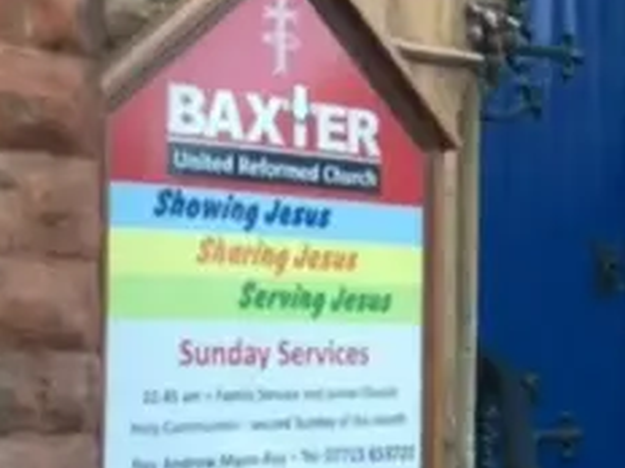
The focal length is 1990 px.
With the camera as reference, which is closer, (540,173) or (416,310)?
(416,310)

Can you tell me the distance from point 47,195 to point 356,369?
1.05 m

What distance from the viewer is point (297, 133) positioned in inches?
182

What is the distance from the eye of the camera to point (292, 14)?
461 centimetres

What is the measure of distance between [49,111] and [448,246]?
1.64m

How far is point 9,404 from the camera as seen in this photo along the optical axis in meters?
3.88

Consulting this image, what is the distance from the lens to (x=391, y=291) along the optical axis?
15.8 ft

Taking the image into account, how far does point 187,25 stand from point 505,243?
2553mm

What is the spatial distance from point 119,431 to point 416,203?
1.02 m

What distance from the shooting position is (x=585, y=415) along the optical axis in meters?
7.02

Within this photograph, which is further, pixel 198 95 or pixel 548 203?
pixel 548 203

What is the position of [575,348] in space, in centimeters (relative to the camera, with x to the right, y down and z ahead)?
(93, 40, 699)

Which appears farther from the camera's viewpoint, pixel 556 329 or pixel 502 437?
pixel 556 329

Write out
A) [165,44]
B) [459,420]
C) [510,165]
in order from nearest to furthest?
[165,44] < [459,420] < [510,165]

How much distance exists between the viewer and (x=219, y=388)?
4460 millimetres

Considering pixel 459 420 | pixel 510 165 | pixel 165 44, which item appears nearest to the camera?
pixel 165 44

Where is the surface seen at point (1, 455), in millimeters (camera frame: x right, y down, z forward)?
(-591, 424, 3862)

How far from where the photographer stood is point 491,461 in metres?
6.03

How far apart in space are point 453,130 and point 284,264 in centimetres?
81

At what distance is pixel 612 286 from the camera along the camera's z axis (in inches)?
280

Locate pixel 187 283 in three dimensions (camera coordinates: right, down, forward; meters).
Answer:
(-0.27, 0.11, 4.42)

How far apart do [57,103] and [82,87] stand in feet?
0.27

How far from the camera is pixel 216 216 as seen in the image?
447 centimetres
